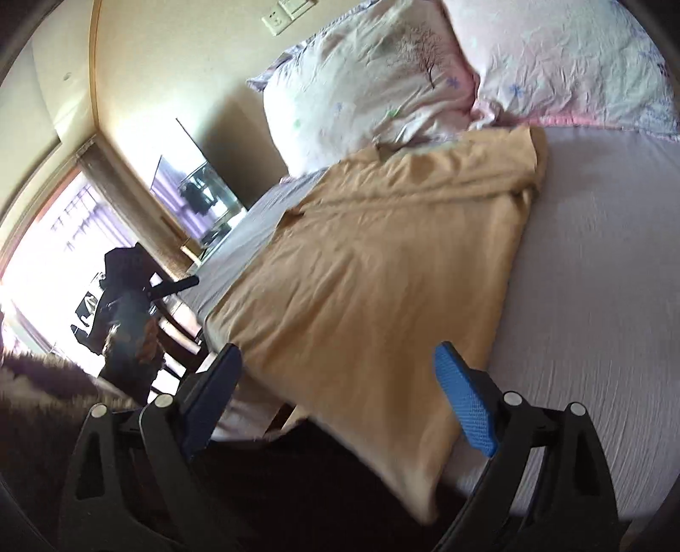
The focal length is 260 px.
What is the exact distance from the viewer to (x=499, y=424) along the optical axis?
0.062 m

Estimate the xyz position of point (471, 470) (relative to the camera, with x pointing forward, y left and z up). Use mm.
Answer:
(90, -64, -95)

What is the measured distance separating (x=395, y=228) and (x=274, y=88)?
1.833 ft

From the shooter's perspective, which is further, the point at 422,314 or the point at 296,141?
the point at 296,141

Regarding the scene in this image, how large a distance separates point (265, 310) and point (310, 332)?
8.1cm

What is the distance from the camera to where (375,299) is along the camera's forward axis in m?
0.205

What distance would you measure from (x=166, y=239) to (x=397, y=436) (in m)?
3.432

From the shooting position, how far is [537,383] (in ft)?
0.331

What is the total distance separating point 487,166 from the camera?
0.256 metres

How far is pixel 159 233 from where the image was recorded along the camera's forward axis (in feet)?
8.729

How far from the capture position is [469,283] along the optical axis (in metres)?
0.166

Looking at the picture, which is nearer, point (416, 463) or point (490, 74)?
point (416, 463)

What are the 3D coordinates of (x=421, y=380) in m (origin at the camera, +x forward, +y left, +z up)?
(0.137, -0.047, -0.060)

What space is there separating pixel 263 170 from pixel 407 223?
92.1cm

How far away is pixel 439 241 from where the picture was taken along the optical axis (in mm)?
213

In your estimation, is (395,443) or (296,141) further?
(296,141)

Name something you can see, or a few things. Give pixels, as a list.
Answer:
- window [51,238]

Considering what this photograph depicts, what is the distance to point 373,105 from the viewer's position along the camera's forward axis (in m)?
0.413
